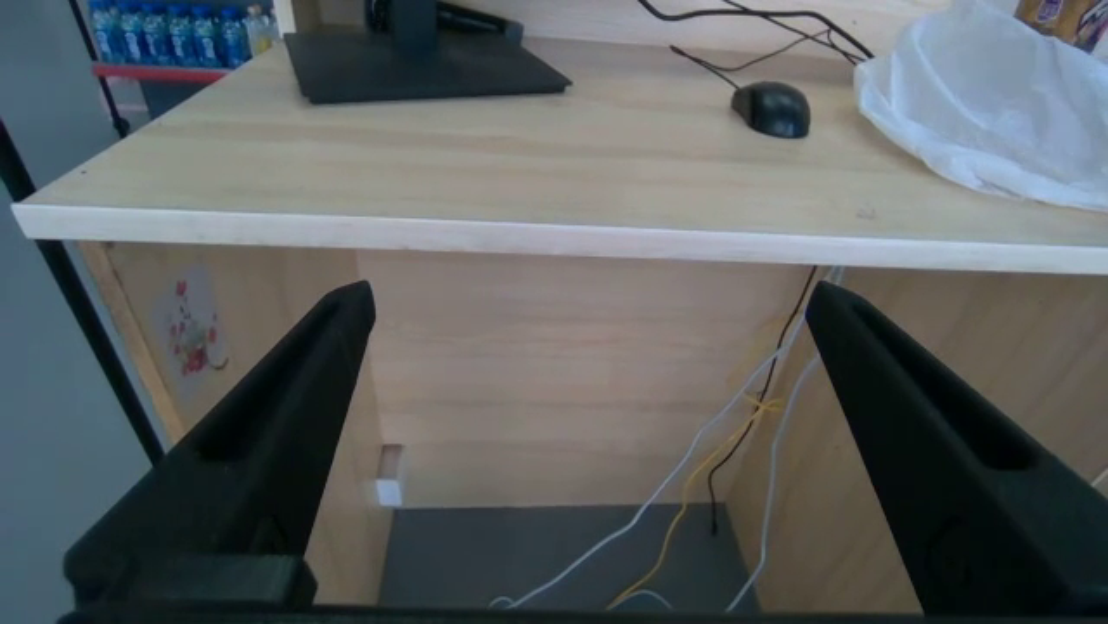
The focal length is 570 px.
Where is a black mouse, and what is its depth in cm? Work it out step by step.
Location: (773, 110)
Endpoints: (733, 110), (809, 110)
Apparent size = 809 − 733 = 76 px
Real size ≈ 6.3 cm
Depth = focal length × real size ÷ apparent size = 570 × 6.3 ÷ 76 = 47.2 cm
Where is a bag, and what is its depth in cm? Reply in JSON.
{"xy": [994, 104], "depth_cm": 40.0}
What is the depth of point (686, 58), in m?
0.679
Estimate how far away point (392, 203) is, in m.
0.313
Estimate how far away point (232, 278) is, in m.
0.474
